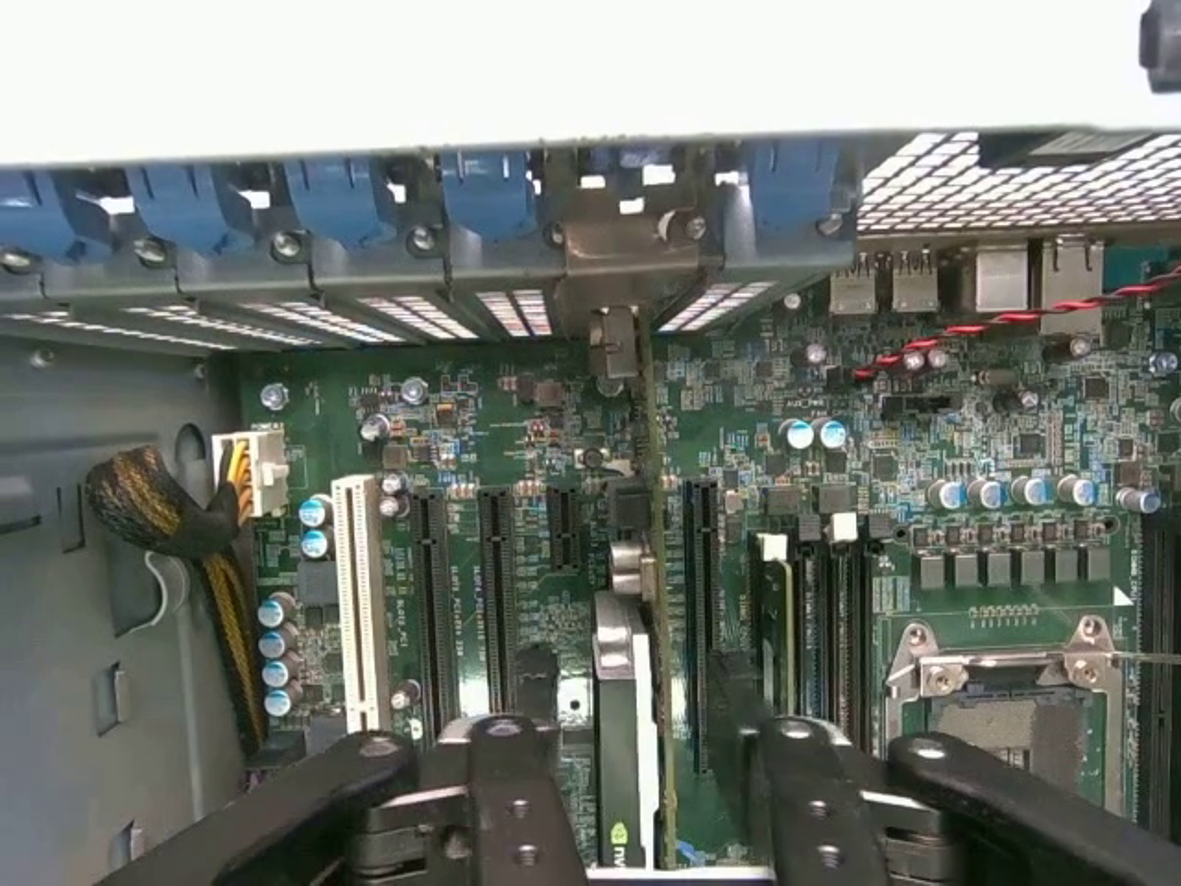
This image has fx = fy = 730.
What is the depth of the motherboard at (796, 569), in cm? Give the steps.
Actual size ≈ 27.1 cm
Opposite edges: (262, 621), (1140, 537)
Size in the image = √((1140 − 262)² + (621 − 537)²) = 882 px
Depth = focal length × actual size ÷ size in the image = 730 × 27.1 ÷ 882 = 22.4 cm
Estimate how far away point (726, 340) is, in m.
0.219
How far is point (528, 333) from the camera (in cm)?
19.8
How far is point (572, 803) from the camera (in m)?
0.226
